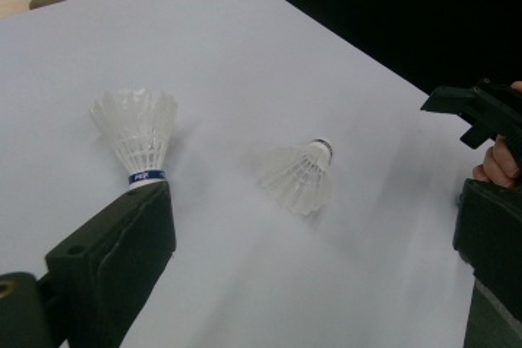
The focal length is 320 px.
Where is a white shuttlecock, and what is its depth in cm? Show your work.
Location: (295, 177)
Endpoints: (261, 176), (328, 176)
Size in the image = 328 − 261 = 67 px
Actual size ≈ 6.7 cm
Distance from the camera = focal length × actual size / size in the image = 320 × 6.7 / 67 = 32.0 cm
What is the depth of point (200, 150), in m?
0.281
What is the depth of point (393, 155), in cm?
35.7
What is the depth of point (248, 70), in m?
0.356
